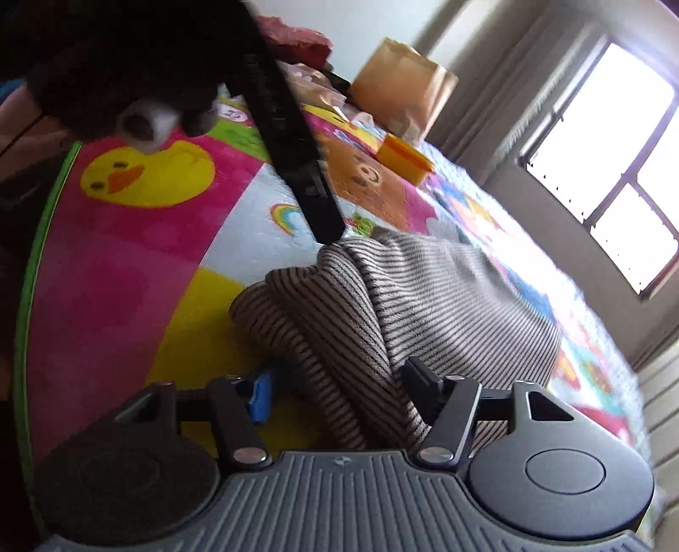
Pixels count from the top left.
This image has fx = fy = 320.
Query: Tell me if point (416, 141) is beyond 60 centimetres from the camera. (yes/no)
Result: yes
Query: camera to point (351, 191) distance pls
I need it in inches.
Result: 13.9 inches
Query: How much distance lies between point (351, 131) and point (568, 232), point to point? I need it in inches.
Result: 70.6 inches
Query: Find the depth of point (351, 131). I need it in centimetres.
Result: 64.1 centimetres
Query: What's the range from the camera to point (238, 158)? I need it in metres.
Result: 0.276 metres
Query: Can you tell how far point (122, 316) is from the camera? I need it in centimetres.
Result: 11.8 centimetres
